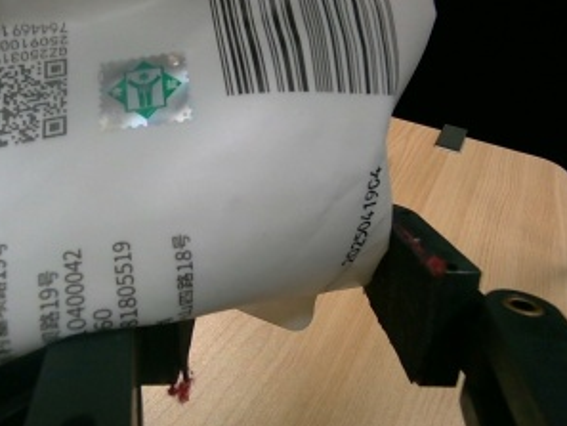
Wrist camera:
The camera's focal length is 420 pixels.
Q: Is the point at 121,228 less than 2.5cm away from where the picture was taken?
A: No
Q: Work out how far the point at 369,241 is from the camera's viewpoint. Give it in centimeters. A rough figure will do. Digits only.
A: 7
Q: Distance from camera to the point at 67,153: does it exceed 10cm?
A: No
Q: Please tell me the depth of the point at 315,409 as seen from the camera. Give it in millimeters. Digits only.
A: 174
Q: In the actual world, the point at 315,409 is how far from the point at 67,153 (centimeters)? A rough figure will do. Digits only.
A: 16
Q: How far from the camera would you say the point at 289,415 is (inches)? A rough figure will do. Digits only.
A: 7
